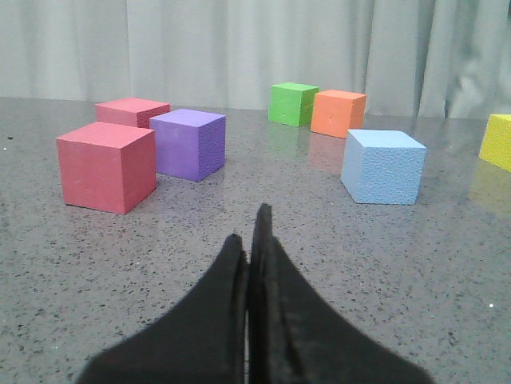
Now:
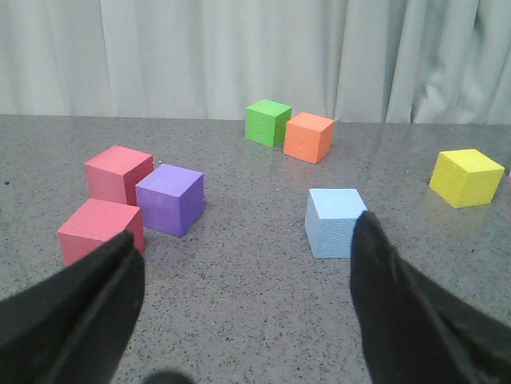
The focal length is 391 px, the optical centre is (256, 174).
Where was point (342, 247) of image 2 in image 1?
[390, 188]
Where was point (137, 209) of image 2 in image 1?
[150, 130]
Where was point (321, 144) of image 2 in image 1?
[353, 115]
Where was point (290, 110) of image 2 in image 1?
[317, 89]
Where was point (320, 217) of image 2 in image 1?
[364, 145]
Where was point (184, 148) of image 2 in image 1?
hidden
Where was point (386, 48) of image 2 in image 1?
[417, 34]
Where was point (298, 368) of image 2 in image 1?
[349, 292]
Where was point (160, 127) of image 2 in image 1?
hidden
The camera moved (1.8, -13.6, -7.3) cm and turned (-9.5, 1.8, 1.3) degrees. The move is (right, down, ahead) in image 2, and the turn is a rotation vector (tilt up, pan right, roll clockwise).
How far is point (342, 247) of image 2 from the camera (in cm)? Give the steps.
In image 1: (390, 188)
Lens distortion: small
Without the rotation = (390, 188) rotated by (9.5, -1.8, -1.3) degrees = (377, 120)
Shift in y = 120 - 247 = -127 px
Pixels from centre = 120 - 174 = -54 px
Depth = (focal length · move down - pixels from centre · move ahead) / shift = (391 · (-13.6) - (-54) · (-7.3)) / (-127) = (-5317.6 - 394.2) / (-127) = -5711.8 / (-127) = 45.0 cm
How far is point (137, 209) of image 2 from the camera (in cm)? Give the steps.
In image 1: (150, 130)
Lens distortion: small
Without the rotation = (150, 130) rotated by (9.5, -1.8, -1.3) degrees = (131, 64)
Shift in y = 64 - 209 = -145 px
Pixels from centre = 64 - 174 = -110 px
Depth = (focal length · move down - pixels from centre · move ahead) / shift = (391 · (-13.6) - (-110) · (-7.3)) / (-145) = (-5317.6 - 803) / (-145) = -6120.6 / (-145) = 42.2 cm
